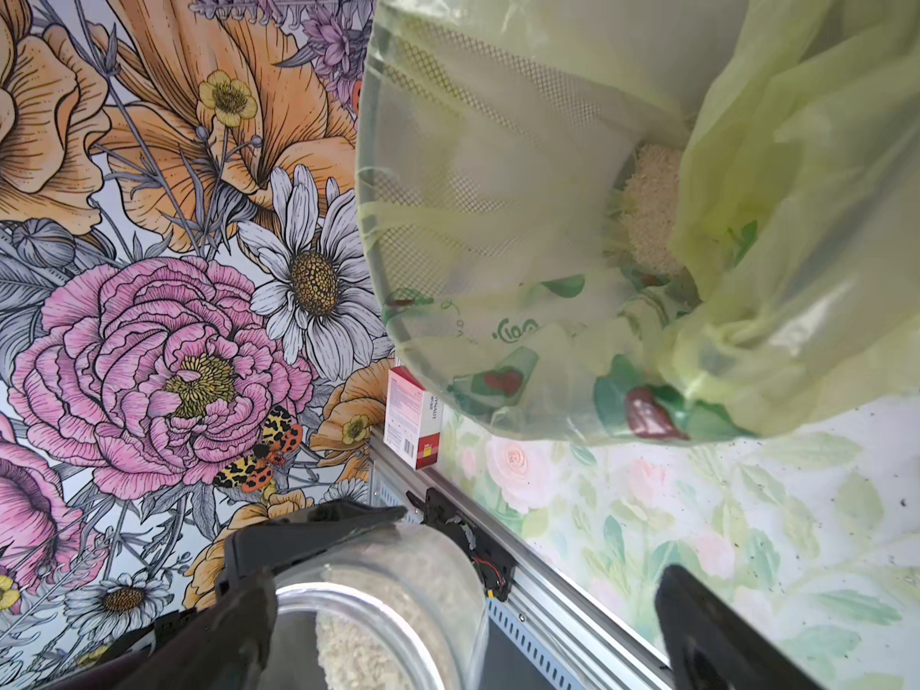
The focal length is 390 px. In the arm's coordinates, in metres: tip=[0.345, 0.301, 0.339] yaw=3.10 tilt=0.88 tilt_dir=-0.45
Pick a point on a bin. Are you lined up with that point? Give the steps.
Bin: at (494, 210)
Going straight down, the gripper lands at: (773, 388)
Gap right in the picture ≈ -0.136 m
Gap up in the picture ≈ 0.121 m
Picture right, in the arm's axes = (cos(yaw), sin(yaw)) = (cos(3.10), sin(3.10)) = (-0.999, 0.042)
Picture up, in the arm's axes = (-sin(yaw), cos(yaw)) = (-0.042, -0.999)
Move = gap right × picture right + gap up × picture up = -0.136 × (-0.999, 0.042) + 0.121 × (-0.042, -0.999) = (0.131, -0.127) m
Target = tip + move = (0.345, 0.301) + (0.131, -0.127) = (0.476, 0.174) m
Distance to move = √(0.131² + (-0.127)²) = 0.182 m
Lined up (within 0.02 m)? 0.182 ≥ 0.02, so no
